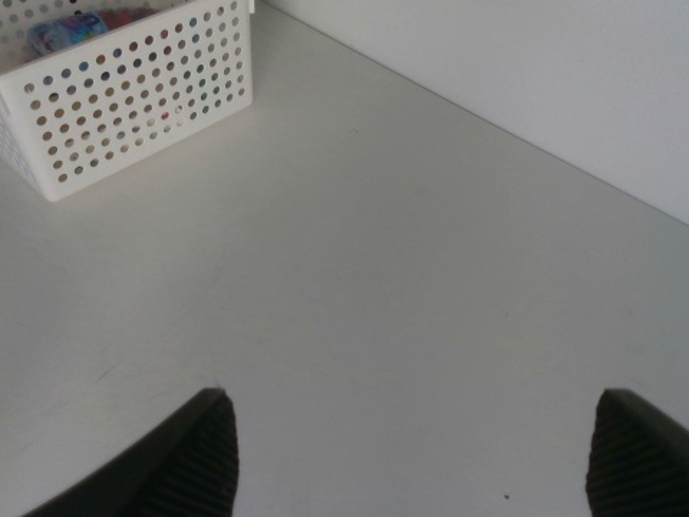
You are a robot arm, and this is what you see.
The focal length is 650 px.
For this image, determine the depth of pixel (355, 165).
666 mm
I want to know how far pixel (359, 388) is from pixel (349, 414).
23 mm
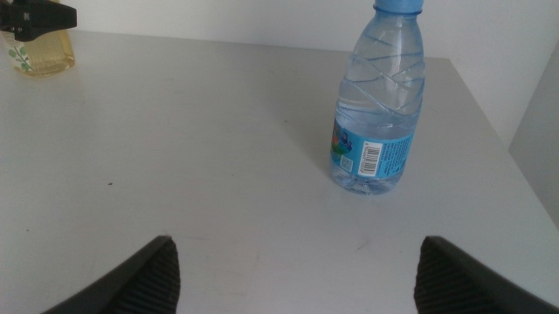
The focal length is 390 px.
For this image, determine the depth of pixel (46, 100).
454 mm
I want to know how far pixel (46, 100) is from pixel (471, 246).
457 mm
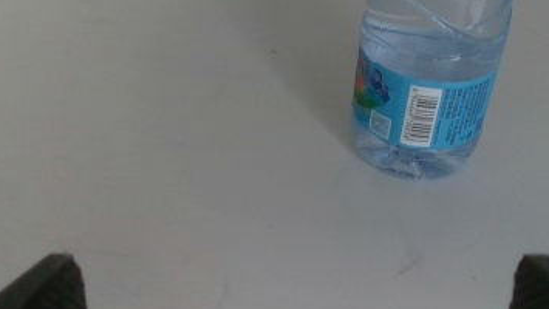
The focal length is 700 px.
For this image, determine the depth of pixel (138, 274).
292 mm
I want to know how far pixel (186, 289) is from pixel (447, 161).
136 mm
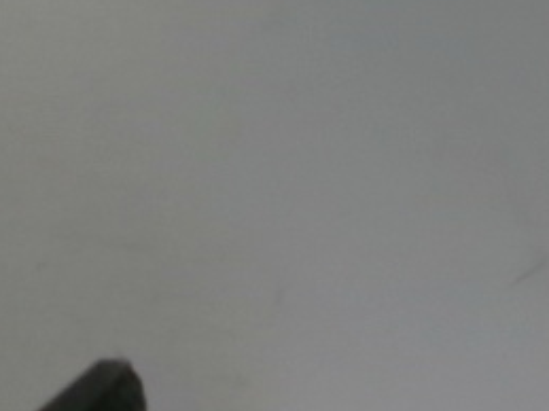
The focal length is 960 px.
For this image, determine the depth of pixel (454, 64).
370 mm
I want to know how far pixel (319, 306) is from pixel (49, 376).
76 mm
